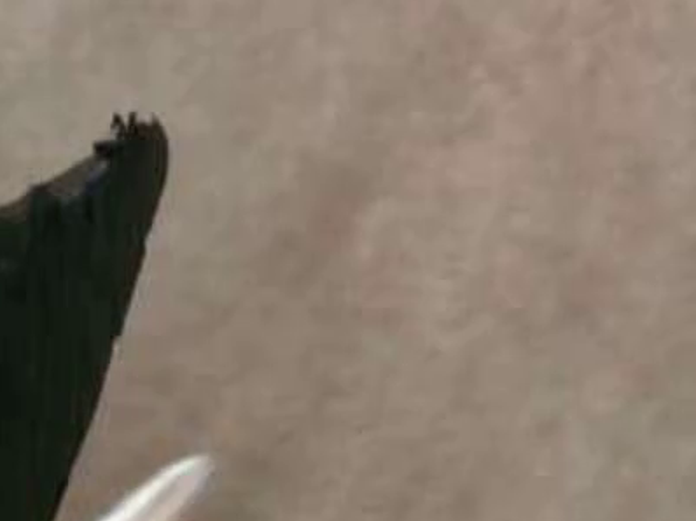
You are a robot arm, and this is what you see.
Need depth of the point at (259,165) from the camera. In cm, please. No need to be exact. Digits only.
30
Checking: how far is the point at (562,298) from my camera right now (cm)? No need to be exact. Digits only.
30
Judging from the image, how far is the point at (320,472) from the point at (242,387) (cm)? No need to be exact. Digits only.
3
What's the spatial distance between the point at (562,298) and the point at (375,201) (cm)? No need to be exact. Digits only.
7
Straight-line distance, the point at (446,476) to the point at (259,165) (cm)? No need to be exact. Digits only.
10
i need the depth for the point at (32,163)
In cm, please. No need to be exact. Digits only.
29
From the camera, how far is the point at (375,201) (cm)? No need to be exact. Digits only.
30
